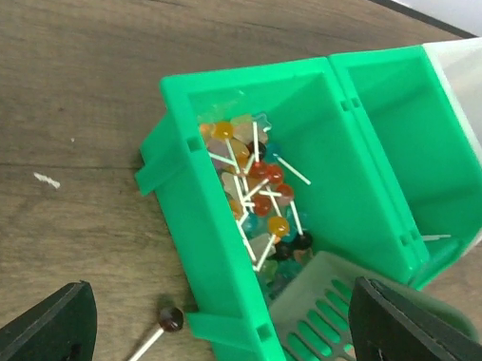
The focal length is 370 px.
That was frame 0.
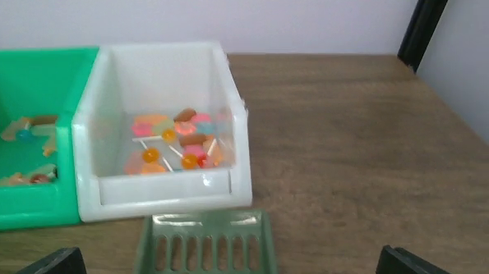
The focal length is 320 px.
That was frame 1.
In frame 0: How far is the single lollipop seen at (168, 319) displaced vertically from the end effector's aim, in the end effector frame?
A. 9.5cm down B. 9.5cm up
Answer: A.
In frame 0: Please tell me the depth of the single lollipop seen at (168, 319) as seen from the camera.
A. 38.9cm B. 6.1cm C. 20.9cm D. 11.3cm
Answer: C.
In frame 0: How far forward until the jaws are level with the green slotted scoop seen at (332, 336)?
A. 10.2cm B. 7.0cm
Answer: B.
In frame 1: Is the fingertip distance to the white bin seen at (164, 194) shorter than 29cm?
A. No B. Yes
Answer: B.
